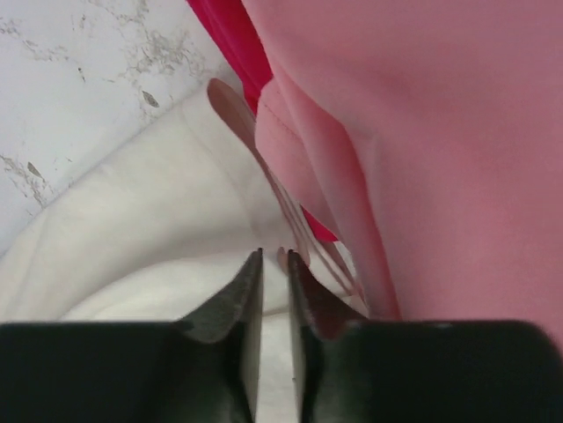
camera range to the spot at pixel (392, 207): 3.7 inches
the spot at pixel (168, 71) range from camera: 7.8 inches
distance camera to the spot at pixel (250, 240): 8.0 inches
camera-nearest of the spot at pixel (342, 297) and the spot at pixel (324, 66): the spot at pixel (324, 66)
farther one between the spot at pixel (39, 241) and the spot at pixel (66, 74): the spot at pixel (39, 241)
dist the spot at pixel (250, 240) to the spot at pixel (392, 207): 4.7 inches
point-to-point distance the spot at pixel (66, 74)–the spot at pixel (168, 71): 3.2 inches
